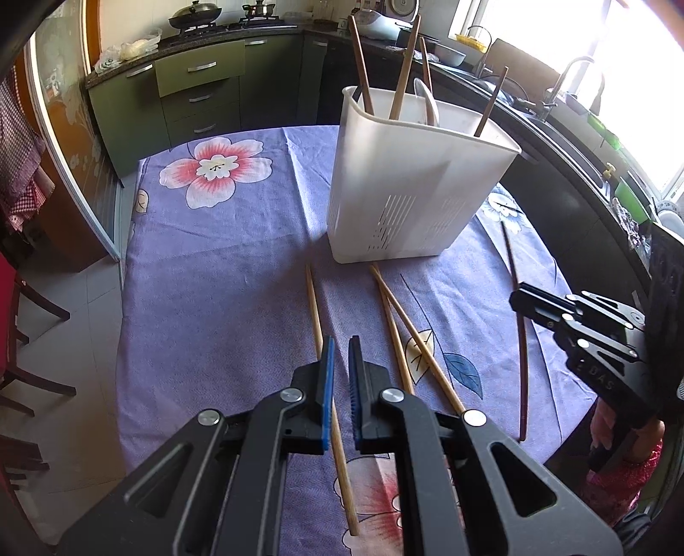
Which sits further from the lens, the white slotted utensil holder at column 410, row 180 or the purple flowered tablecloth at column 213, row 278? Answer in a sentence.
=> Between the white slotted utensil holder at column 410, row 180 and the purple flowered tablecloth at column 213, row 278, the one that lies farther from the camera is the purple flowered tablecloth.
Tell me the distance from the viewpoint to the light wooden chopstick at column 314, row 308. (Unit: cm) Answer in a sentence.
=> Along the camera's viewing axis, the light wooden chopstick at column 314, row 308 is 23.5 cm out.
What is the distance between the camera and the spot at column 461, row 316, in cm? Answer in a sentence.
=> The spot at column 461, row 316 is at a depth of 25.5 cm.
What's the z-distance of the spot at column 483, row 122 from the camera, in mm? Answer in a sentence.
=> The camera sees the spot at column 483, row 122 at a depth of 180 mm.
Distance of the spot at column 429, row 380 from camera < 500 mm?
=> Yes.
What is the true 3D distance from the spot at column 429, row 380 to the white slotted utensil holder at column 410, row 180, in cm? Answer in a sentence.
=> The estimated distance from the white slotted utensil holder at column 410, row 180 to the spot at column 429, row 380 is 17.0 cm.
